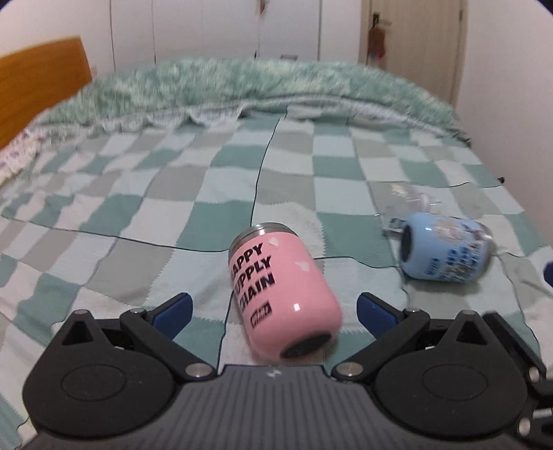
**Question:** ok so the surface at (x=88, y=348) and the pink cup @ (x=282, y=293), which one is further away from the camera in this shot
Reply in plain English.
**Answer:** The pink cup @ (x=282, y=293) lies farther out.

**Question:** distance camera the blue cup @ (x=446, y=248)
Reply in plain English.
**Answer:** Depth: 9.5 in.

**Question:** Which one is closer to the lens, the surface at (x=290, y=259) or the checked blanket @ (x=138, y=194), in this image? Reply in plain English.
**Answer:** The surface at (x=290, y=259), I think.

